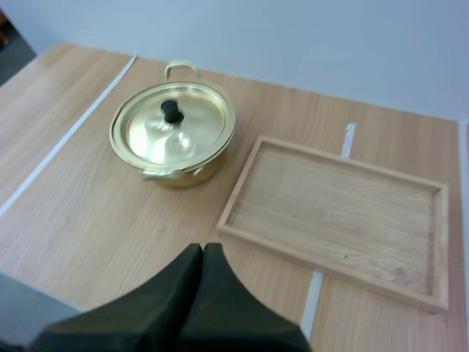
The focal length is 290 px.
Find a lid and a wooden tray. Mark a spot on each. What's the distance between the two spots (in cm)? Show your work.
Lid: at (174, 125), depth ≈ 36.9 cm
Wooden tray: at (359, 221), depth ≈ 35.4 cm
Gap across the image ≈ 26.5 cm
Depth gap = 36.9 - 35.4 = 1.5 cm
Straight-line distance = √(gap across the image² + depth gap²) = √(26.5² + 1.5²) = 26.5 cm
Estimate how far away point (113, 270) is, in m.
0.349
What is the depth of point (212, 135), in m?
0.361
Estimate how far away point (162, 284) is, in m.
0.078
